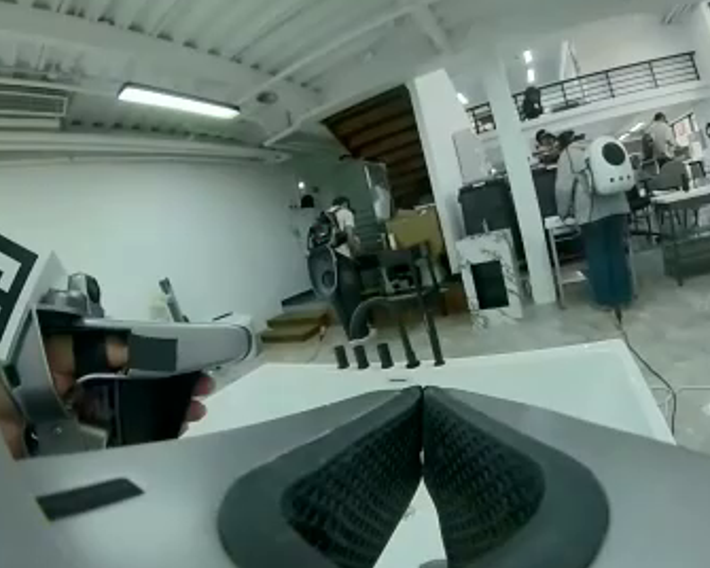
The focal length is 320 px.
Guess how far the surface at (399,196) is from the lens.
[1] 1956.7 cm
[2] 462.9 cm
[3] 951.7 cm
2

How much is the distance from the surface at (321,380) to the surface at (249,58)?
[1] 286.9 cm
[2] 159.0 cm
1

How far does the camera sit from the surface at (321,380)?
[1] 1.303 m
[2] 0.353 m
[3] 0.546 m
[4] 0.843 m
1

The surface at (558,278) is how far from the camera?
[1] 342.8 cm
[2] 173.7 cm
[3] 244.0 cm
3

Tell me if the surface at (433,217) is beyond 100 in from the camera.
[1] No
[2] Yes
2

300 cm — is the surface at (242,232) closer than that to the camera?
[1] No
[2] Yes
1

